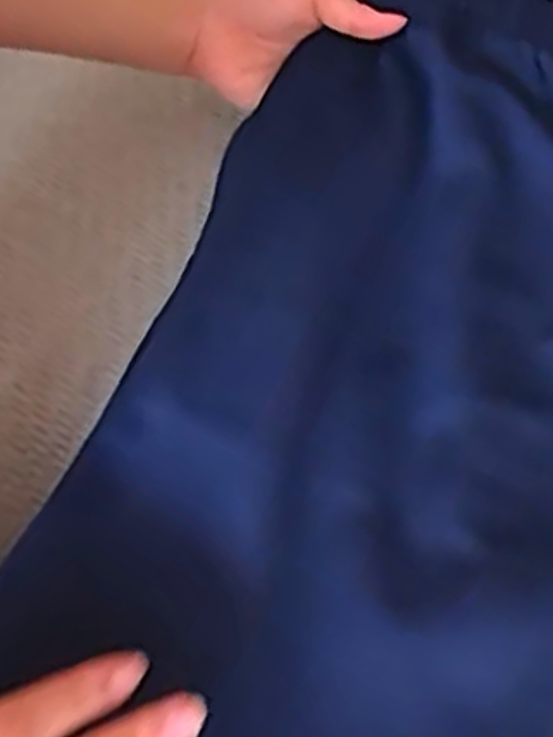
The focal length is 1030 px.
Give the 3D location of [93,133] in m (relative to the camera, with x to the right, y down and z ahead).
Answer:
(-0.100, -0.129, 0.558)

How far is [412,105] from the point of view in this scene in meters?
0.485

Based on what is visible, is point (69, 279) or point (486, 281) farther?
point (69, 279)

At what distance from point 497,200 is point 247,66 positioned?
0.502ft

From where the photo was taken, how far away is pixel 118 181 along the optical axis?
54.9 centimetres

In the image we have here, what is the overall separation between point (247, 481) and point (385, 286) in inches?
4.14

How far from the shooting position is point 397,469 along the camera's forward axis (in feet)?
1.403

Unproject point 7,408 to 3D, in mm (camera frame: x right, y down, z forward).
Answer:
(-124, 17, 493)

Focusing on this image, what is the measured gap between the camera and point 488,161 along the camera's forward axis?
0.466 meters

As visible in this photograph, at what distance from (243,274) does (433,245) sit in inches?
3.43

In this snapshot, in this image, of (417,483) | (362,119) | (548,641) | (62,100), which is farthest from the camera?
(62,100)

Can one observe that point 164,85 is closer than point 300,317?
No

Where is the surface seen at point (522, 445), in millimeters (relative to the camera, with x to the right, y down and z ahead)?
(101, 31, 422)

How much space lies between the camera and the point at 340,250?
1.529 feet

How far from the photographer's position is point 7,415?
491mm

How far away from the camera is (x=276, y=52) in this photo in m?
0.520

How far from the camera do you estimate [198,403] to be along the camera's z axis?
0.443 meters

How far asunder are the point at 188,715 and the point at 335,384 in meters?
0.147

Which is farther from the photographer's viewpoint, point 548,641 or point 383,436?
point 383,436

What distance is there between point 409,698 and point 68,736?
11.6cm

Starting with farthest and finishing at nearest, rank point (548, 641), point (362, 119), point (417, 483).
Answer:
point (362, 119)
point (417, 483)
point (548, 641)

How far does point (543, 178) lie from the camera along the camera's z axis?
1.517ft

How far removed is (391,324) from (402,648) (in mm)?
136
